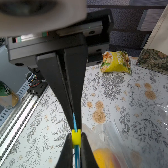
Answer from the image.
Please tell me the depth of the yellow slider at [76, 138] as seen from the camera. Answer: Roughly 83 millimeters.
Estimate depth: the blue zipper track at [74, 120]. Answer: Roughly 94 millimeters.
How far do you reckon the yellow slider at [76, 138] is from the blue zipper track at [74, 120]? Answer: Roughly 15 millimeters.
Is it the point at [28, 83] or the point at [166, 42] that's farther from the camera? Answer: The point at [28, 83].
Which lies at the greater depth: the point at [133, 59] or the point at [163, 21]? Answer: The point at [133, 59].
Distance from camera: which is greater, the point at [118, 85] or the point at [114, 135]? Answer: The point at [118, 85].
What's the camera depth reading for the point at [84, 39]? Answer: Roughly 82 millimeters.
